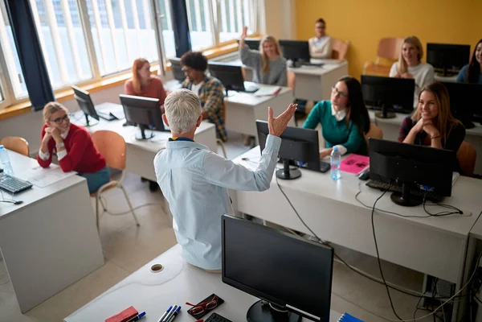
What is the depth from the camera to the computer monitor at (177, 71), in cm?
547.3
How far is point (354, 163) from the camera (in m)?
3.16
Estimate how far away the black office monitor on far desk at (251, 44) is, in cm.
633.6
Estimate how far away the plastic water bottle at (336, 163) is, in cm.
304.1
